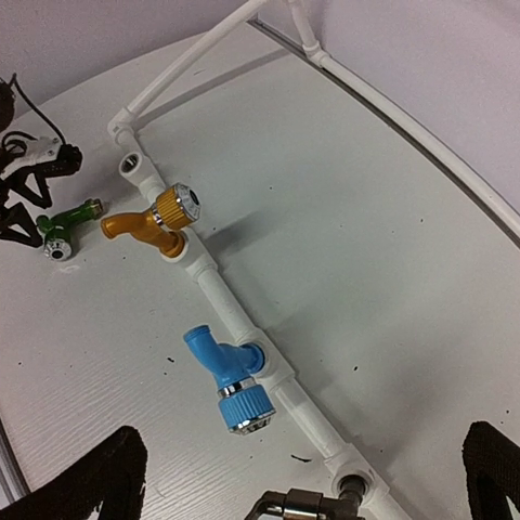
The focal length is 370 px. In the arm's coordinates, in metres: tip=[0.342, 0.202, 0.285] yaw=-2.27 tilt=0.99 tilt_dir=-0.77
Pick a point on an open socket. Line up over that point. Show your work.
Open socket: at (132, 166)
Where the gripper would land: (279, 454)
Gap right in the image ≈ -0.203 m
Gap up in the image ≈ 0.326 m
Image right, in the arm's axes = (cos(yaw), sin(yaw)) = (cos(-2.27), sin(-2.27)) = (-0.644, -0.765)
Image up, in the arm's axes = (-sin(yaw), cos(yaw)) = (0.765, -0.644)
Move = gap right × image right + gap up × image up = -0.203 × (-0.644, -0.765) + 0.326 × (0.765, -0.644) = (0.380, -0.055) m
Goal = tip + move = (0.342, 0.202) + (0.380, -0.055) = (0.722, 0.147) m
Length of the move = √(0.380² + (-0.055)²) = 0.384 m
Lined up already (within 0.02 m)? 0.384 ≥ 0.02, so no
